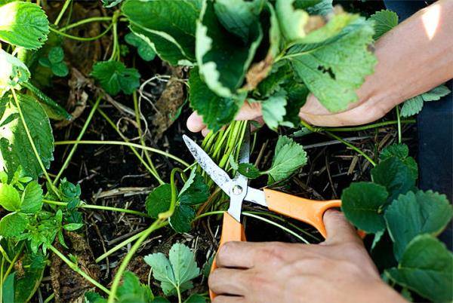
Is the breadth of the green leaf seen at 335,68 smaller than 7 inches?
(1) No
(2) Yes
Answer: (2)
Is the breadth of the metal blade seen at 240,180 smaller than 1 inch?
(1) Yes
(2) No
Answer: (1)
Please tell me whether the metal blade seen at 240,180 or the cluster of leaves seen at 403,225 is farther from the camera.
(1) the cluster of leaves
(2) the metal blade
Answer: (2)
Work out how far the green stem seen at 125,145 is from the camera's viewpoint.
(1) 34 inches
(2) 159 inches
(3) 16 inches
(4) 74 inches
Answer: (1)
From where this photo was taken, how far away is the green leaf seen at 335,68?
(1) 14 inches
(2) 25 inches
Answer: (2)
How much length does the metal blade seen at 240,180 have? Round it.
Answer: 3 inches
